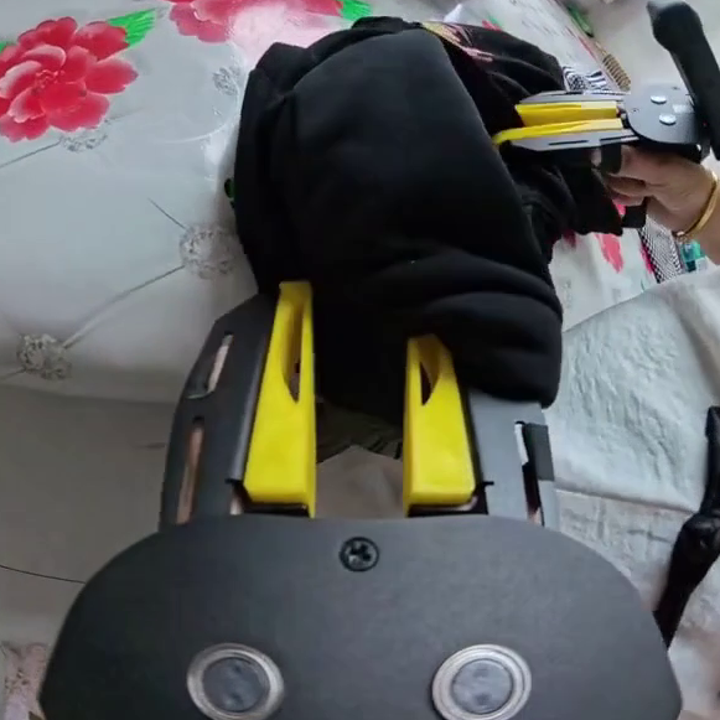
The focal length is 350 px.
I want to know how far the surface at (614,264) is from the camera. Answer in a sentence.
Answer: Along the camera's viewing axis, the surface at (614,264) is 23.6 in out.
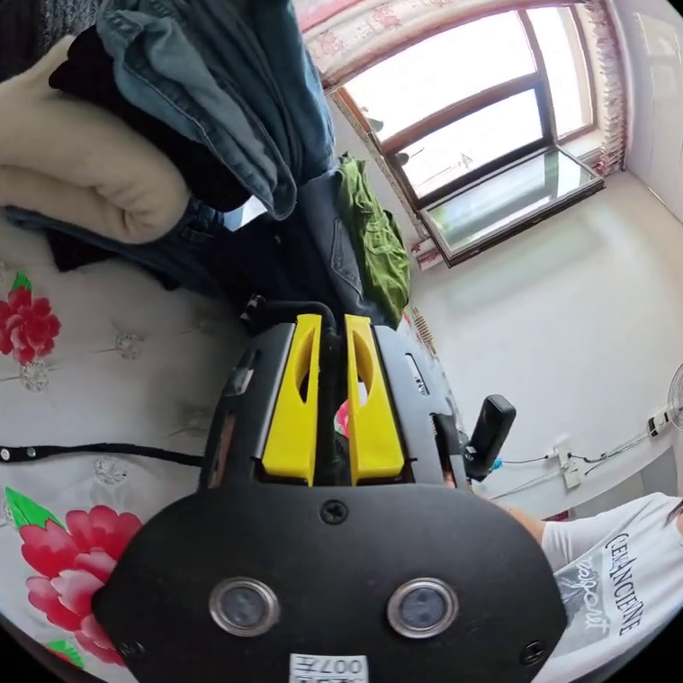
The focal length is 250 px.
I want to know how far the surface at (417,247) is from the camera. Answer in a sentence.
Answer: Along the camera's viewing axis, the surface at (417,247) is 92.8 in out.
